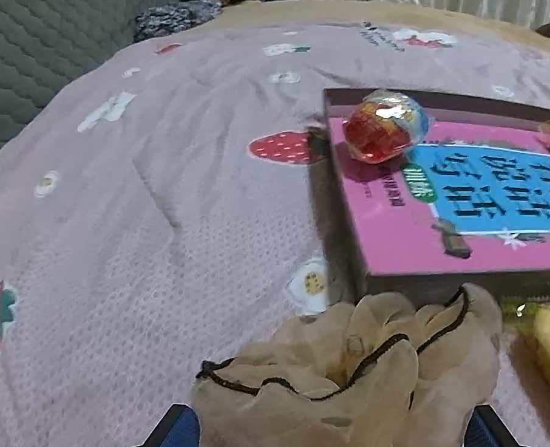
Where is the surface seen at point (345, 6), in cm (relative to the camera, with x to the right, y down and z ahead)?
(19.6, -74.8, 110.4)

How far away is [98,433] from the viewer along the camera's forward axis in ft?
0.416

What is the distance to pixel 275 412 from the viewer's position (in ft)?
0.302

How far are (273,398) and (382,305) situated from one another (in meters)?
0.056

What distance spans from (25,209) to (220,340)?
0.743 feet

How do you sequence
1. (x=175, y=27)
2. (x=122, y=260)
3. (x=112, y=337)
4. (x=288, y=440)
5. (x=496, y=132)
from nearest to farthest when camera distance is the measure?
(x=288, y=440), (x=112, y=337), (x=122, y=260), (x=496, y=132), (x=175, y=27)

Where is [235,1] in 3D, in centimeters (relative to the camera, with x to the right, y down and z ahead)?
(-20.9, -98.5, 144.1)

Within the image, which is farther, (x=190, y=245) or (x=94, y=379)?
(x=190, y=245)

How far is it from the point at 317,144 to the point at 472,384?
0.239 meters

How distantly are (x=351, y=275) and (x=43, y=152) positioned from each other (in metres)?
0.352

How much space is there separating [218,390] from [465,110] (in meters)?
0.339

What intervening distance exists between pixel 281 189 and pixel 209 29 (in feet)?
2.747

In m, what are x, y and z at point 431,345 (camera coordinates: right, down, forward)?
(0.046, 0.035, 0.100)

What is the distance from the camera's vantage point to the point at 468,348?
3.88 inches

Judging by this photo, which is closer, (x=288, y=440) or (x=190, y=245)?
(x=288, y=440)

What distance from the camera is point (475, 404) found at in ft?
0.296

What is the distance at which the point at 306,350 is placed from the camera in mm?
118

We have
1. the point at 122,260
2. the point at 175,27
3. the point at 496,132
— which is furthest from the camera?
the point at 175,27

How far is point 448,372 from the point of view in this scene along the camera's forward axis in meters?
0.093

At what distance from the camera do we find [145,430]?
0.128 m

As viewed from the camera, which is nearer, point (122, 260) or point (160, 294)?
point (160, 294)

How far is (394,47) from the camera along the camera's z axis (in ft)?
1.755

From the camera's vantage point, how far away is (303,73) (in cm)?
42.3
